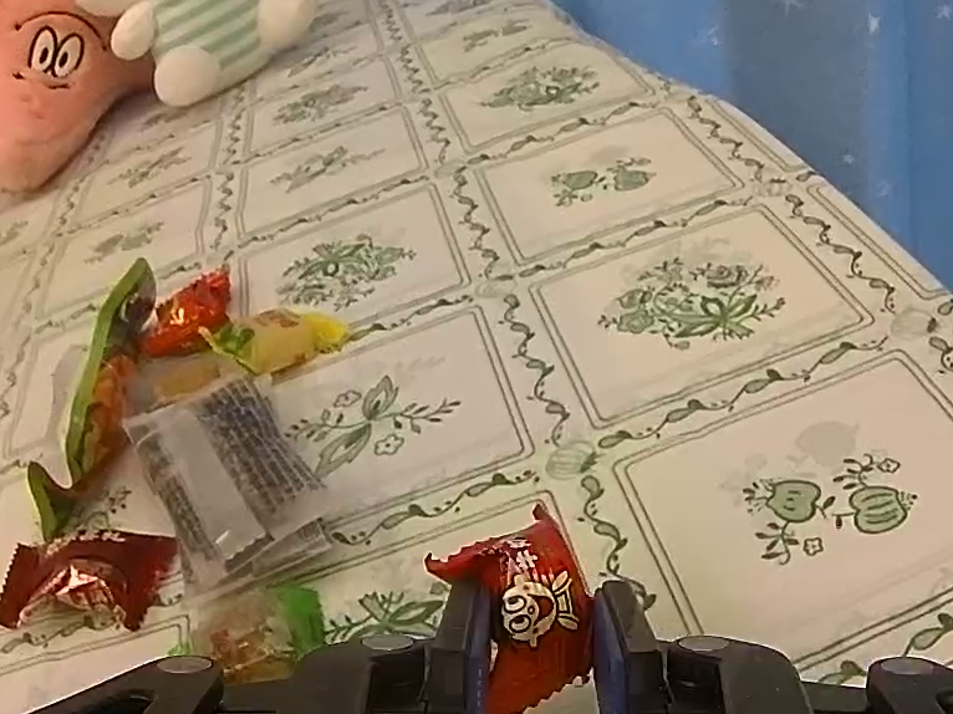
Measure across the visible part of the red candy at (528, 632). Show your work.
Actual span ≈ 2.6 cm
Edge pixels: (492, 539), (553, 696)
Span in the image = √((553 - 492)² + (696 - 539)²) = 168 px
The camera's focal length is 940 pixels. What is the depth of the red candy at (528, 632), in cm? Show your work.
Depth = focal length × actual span / span in the image = 940 × 2.6 / 168 = 14.5 cm
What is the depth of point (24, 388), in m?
0.338
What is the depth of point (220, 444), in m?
0.247
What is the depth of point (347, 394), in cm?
28.5
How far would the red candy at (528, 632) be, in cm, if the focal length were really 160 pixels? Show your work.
Depth = focal length × actual span / span in the image = 160 × 2.6 / 168 = 2.5 cm
